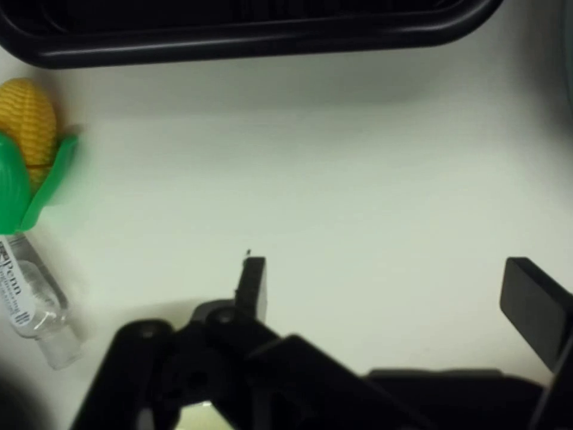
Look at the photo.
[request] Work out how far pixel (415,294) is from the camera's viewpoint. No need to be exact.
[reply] 25 centimetres
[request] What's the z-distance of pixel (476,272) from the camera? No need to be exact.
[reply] 24 centimetres
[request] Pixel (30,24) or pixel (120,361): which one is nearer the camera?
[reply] Pixel (120,361)
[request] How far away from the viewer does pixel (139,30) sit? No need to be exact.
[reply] 22 centimetres
